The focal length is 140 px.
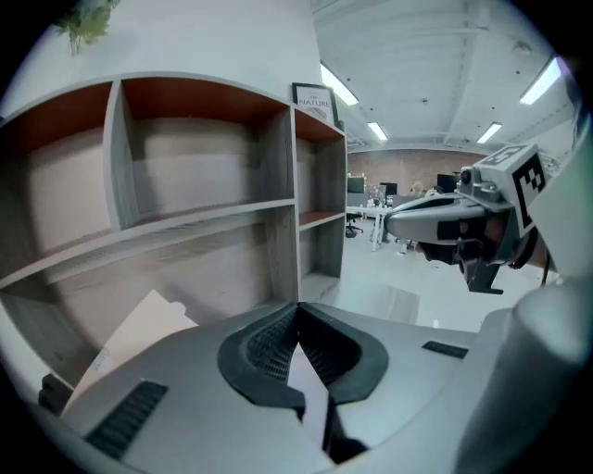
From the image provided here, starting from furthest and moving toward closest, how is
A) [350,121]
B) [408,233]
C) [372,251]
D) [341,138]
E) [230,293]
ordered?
[350,121], [372,251], [341,138], [230,293], [408,233]

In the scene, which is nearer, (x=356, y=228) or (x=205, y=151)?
(x=205, y=151)

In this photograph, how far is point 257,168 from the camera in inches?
14.29

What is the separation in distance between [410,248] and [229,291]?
3031 mm

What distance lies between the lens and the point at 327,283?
524 millimetres

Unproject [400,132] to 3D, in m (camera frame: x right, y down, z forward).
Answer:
(3.388, -3.338, 3.268)

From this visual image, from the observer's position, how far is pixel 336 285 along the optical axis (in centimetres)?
51.0

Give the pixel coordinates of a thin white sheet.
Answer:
(308, 389)

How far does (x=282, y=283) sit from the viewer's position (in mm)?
416

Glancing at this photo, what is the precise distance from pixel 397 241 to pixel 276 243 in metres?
3.153

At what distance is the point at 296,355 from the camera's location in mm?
255

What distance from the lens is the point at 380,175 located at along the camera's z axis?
4.433 m

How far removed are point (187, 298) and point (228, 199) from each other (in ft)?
0.900

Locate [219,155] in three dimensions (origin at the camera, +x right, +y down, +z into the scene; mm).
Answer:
(-185, -193, 286)

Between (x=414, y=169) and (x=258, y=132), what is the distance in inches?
218.50

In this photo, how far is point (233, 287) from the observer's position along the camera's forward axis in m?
0.367

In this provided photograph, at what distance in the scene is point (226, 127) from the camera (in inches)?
10.81
